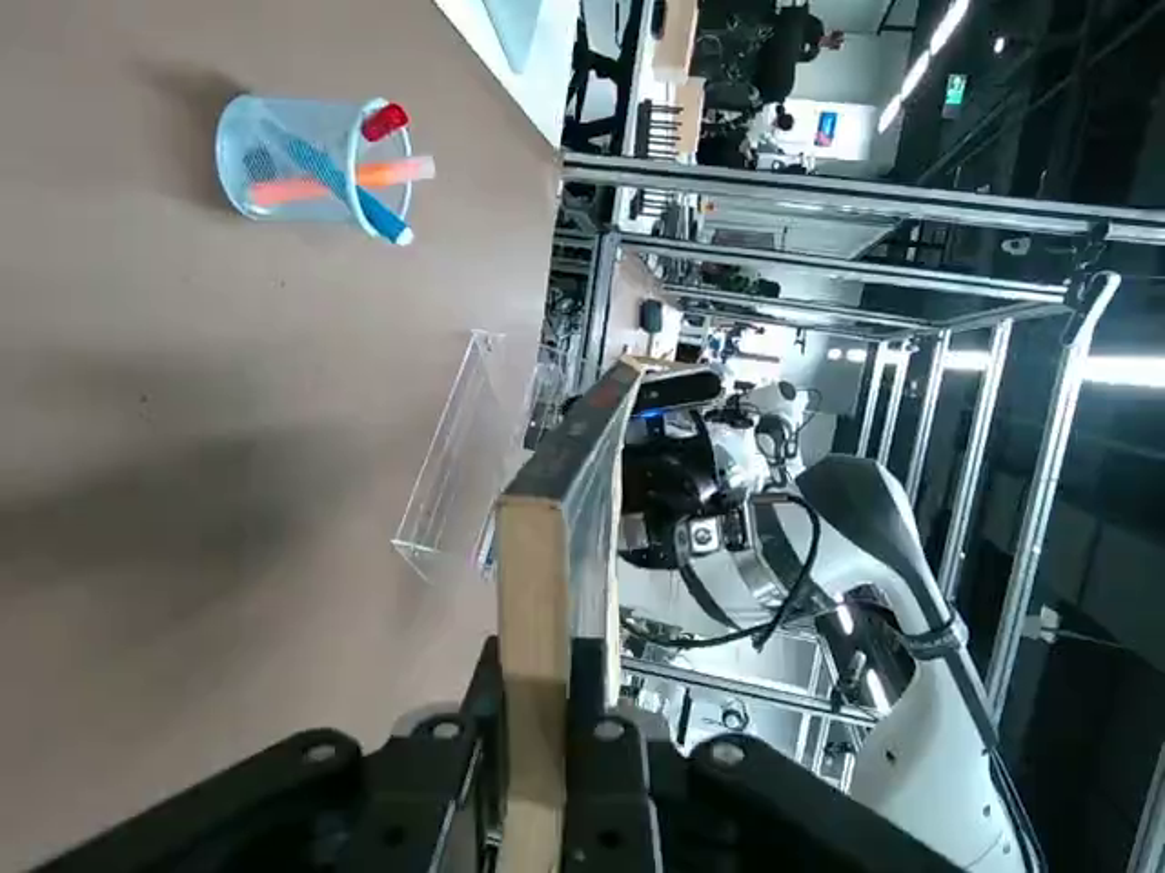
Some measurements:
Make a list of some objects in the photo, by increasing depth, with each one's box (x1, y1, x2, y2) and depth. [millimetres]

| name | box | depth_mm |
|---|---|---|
| red marker | [360, 104, 410, 142] | 432 |
| blue marker | [262, 120, 413, 246] | 464 |
| clear blue plastic cup | [215, 95, 411, 244] | 475 |
| orange marker | [248, 156, 435, 209] | 488 |
| clear acrylic box | [391, 331, 566, 582] | 1061 |

